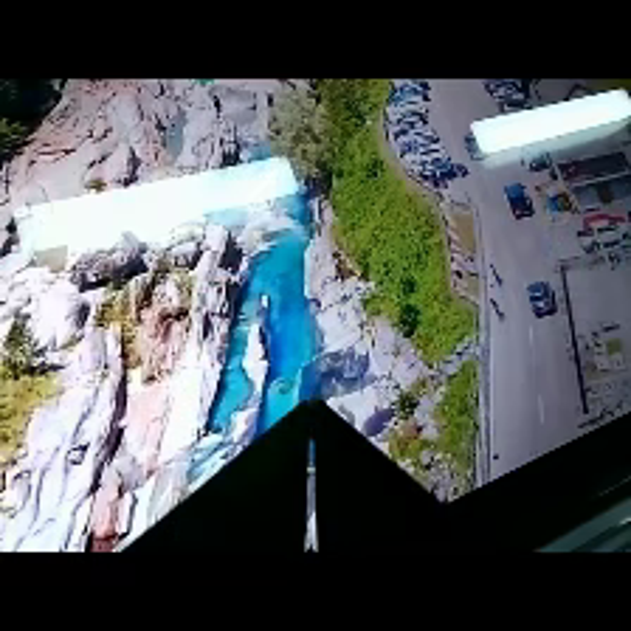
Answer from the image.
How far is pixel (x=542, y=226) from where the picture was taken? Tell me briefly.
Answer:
I'd estimate 21.8 in.
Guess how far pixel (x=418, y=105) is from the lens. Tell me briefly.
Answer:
The depth is 23.2 in.
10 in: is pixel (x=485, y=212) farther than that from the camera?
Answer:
yep
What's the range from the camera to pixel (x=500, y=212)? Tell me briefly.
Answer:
Around 21.8 in.
